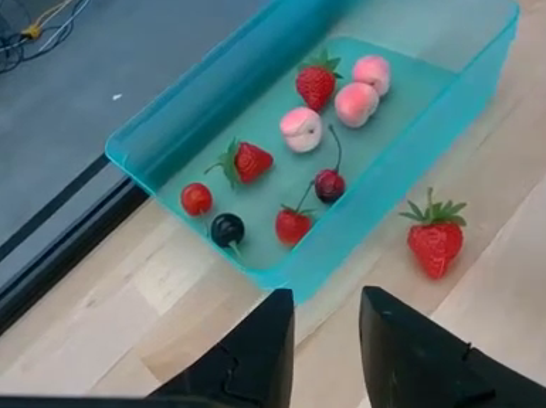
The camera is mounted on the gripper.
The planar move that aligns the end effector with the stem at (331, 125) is 3.6 centimeters right and 0.9 centimeters up.
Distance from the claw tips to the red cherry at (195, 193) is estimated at 25.5 centimeters.
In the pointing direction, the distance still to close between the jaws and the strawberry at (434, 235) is 16.1 centimeters.
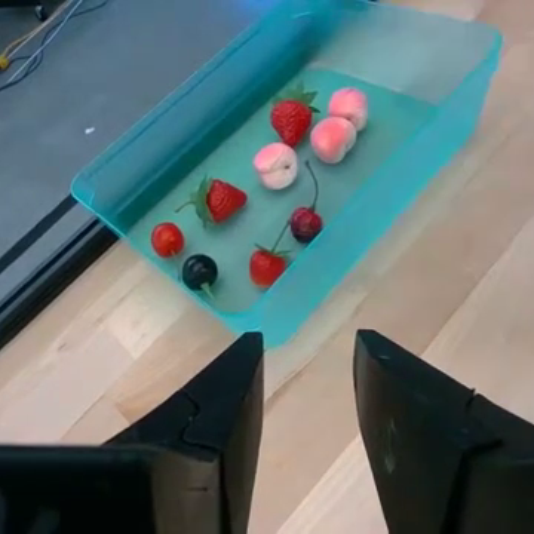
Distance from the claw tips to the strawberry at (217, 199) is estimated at 25.3 centimeters.
